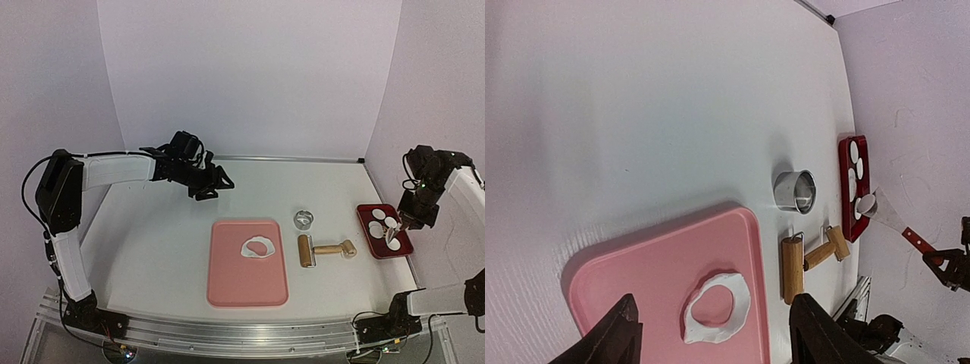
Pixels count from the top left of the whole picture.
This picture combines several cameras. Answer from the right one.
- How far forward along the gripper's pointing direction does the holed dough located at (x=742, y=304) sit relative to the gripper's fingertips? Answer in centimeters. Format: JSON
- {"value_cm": 13.7}
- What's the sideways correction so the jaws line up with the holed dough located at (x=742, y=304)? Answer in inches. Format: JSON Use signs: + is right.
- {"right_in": 1.1}
